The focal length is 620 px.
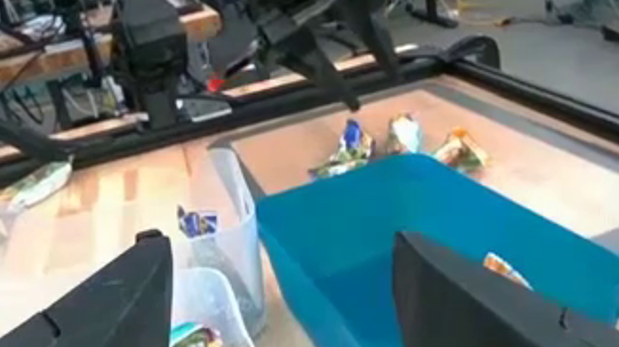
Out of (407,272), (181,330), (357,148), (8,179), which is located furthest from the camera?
(8,179)

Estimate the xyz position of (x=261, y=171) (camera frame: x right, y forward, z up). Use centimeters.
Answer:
(-5.1, 62.5, 0.2)

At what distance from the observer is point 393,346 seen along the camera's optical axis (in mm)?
357

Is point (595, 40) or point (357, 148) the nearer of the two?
point (357, 148)

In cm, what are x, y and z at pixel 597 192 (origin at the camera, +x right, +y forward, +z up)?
(20.6, 47.5, -1.4)

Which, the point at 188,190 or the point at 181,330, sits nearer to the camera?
the point at 181,330

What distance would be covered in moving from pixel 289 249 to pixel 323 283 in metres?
0.034

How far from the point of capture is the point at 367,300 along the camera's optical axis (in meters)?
0.400

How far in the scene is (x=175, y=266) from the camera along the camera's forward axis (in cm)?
33.7

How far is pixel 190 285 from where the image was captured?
0.310m

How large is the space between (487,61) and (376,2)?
39.3 centimetres

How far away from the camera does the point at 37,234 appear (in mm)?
572

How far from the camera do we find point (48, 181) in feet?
2.172

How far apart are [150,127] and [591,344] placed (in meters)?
0.725

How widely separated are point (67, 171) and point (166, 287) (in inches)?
25.48

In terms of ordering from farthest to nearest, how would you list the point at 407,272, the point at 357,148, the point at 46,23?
the point at 46,23
the point at 357,148
the point at 407,272

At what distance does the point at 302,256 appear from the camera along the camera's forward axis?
423 mm

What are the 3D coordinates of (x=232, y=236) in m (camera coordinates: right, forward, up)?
(-0.044, 0.341, -0.035)

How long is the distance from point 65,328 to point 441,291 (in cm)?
5.1

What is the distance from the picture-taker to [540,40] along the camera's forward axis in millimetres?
3655

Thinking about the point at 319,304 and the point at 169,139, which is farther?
the point at 169,139

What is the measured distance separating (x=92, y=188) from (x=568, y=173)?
0.467 meters

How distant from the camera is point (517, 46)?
361.3 centimetres
